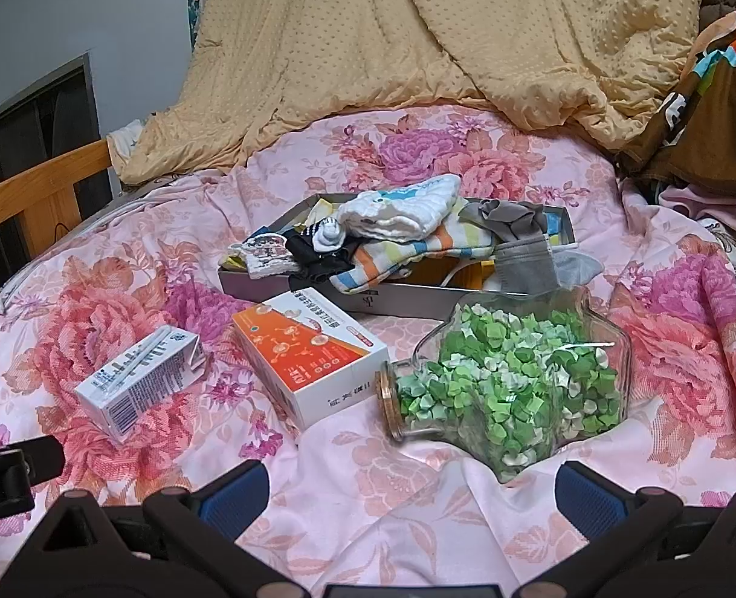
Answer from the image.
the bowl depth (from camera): No bowl in view.
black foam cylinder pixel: No black foam cylinder in view.
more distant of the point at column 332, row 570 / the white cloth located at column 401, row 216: The white cloth located at column 401, row 216.
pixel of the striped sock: column 407, row 254
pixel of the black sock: column 316, row 257
